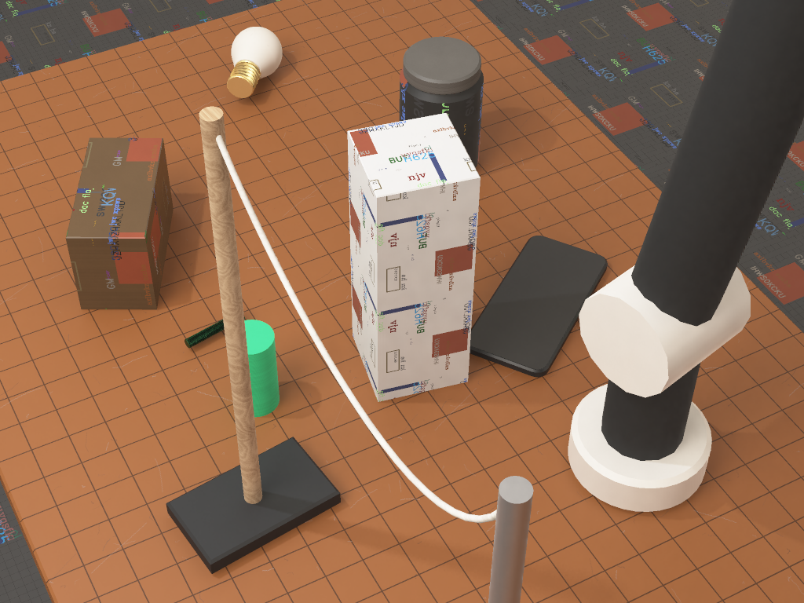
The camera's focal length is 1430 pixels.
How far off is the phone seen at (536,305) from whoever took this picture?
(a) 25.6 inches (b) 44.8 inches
b

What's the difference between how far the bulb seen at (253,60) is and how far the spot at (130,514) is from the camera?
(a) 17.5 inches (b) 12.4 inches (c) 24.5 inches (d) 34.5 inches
b

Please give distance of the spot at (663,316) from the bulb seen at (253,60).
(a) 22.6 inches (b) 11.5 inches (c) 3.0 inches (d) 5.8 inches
a

